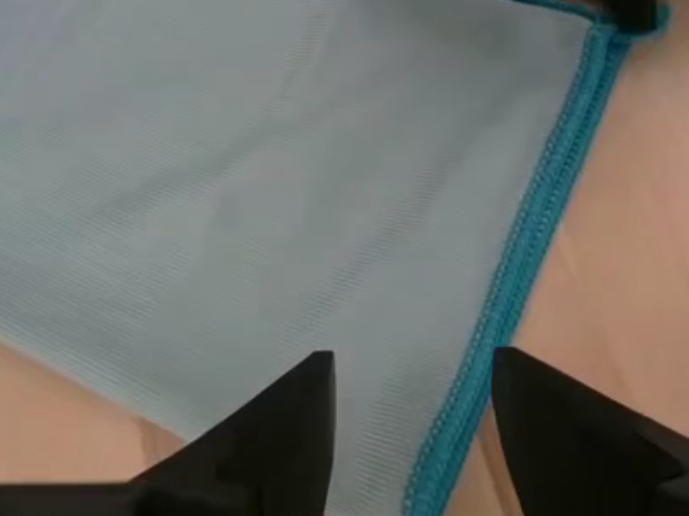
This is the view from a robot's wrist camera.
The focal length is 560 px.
(1) Which way should the camera pan to bring the light blue towel near (x=209, y=168) to the middle of the frame: right or left?
Solution: left
(2) A crop window starts centred on the image; to move it farther from the light blue towel near (x=209, y=168), should it slide right or left?
Solution: right
